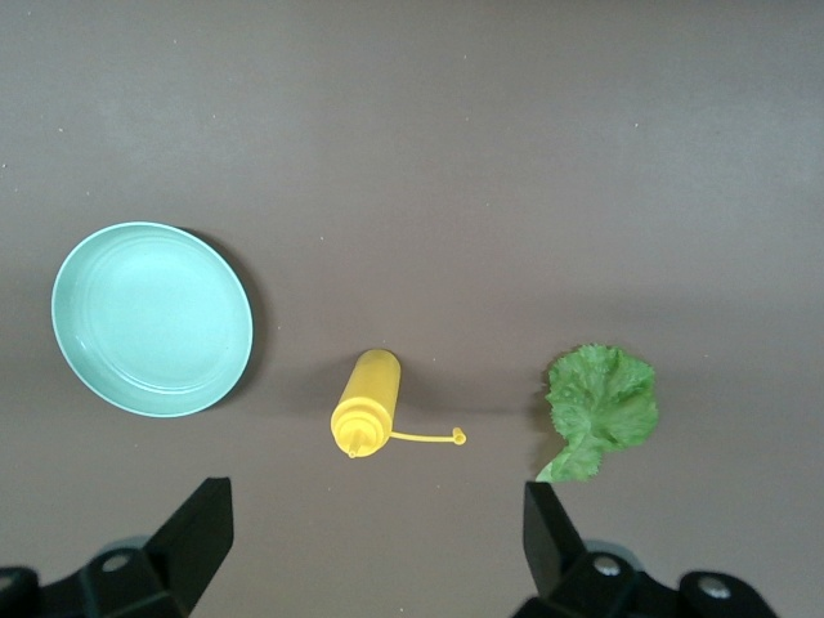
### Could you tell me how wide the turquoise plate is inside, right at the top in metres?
0.184 meters

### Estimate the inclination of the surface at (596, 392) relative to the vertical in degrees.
83°

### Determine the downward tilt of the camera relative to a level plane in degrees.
77°

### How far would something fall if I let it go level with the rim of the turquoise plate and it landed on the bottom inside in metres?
0.018 meters

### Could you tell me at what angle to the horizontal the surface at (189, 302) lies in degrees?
1°

